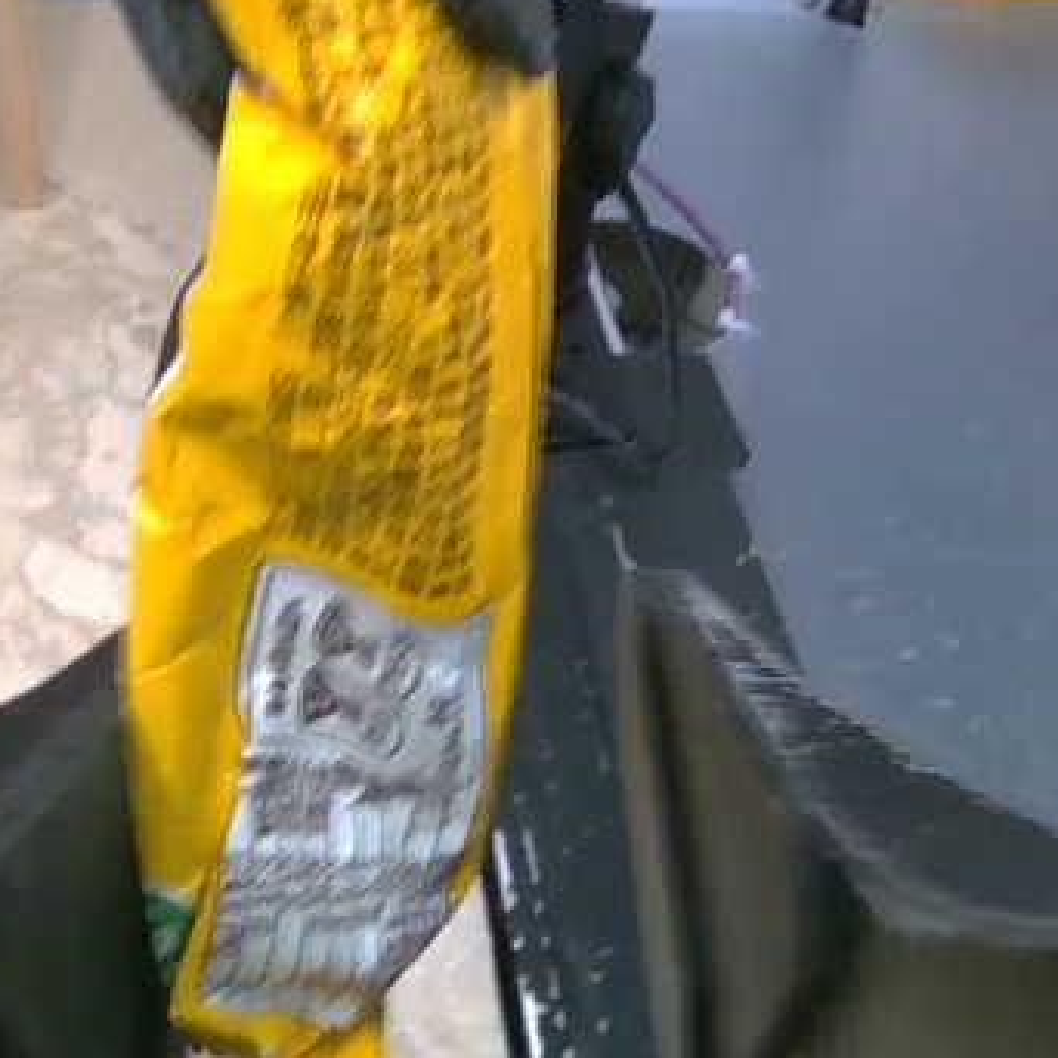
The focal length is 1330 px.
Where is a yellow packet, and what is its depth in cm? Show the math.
Pixel: (348, 400)
Opposite edges: (165, 366), (542, 370)
Apparent size = sqrt((542 - 165)^2 + (370 - 366)^2) = 377 px
Actual size: about 2.8 cm
Depth = focal length * actual size / apparent size = 1330 * 2.8 / 377 = 9.9 cm
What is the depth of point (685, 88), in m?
0.707
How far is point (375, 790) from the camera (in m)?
0.106
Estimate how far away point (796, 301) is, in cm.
58.5
